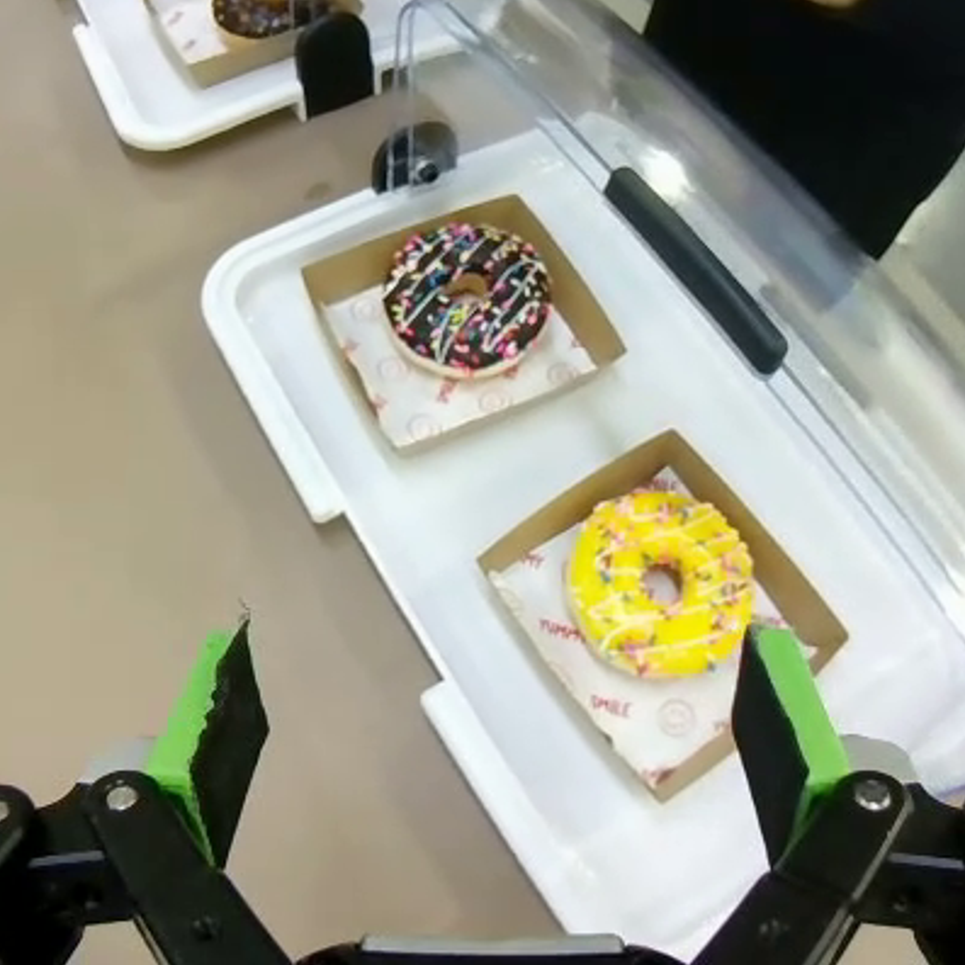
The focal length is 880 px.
Looking at the yellow donut at pixel column 642, row 531, how wide is it? Answer in millimeters. Roughly is fine. Spell it out.
Ninety-one millimetres.
Would the sprinkled donut at pixel column 465, row 295 make it through a 40 millimetres-wide passage?
No.
Find the depth of the yellow donut at pixel column 642, row 531. Answer in millimeters. Roughly is fine. Spell it out.
Four hundred fifteen millimetres.
